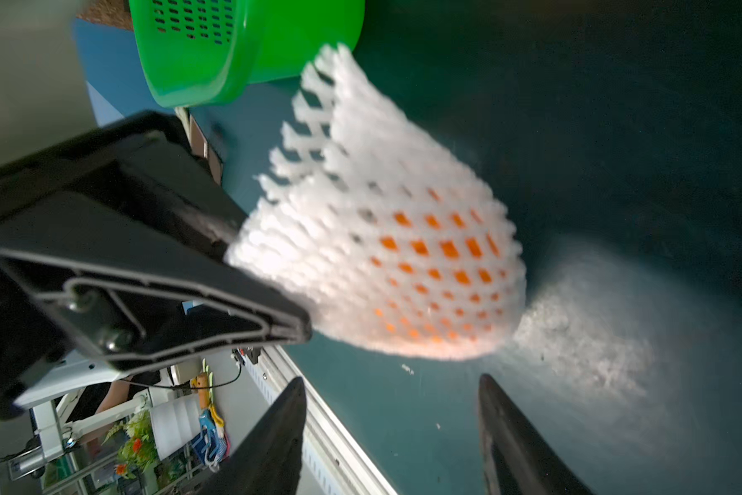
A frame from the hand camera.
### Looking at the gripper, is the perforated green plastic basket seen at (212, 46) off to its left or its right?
left

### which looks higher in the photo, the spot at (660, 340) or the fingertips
the spot at (660, 340)

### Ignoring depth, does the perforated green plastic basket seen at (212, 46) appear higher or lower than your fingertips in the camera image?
higher

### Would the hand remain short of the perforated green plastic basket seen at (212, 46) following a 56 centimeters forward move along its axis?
no

